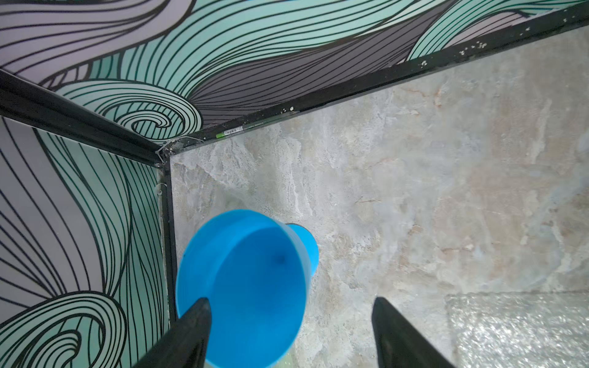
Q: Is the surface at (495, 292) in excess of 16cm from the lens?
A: Yes.
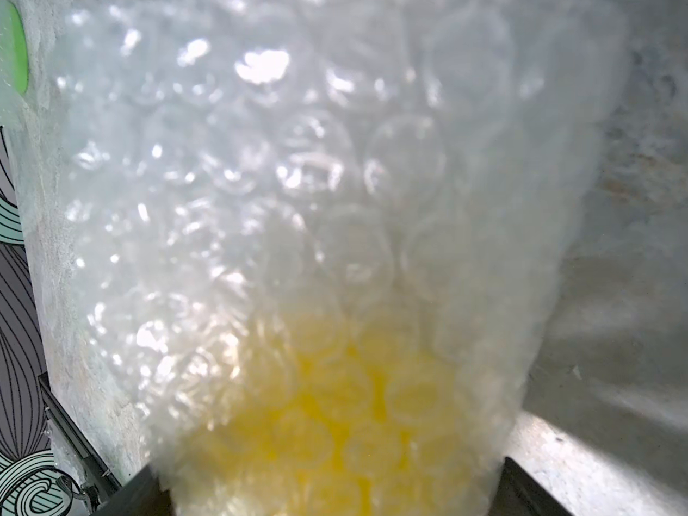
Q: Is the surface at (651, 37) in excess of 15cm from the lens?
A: No.
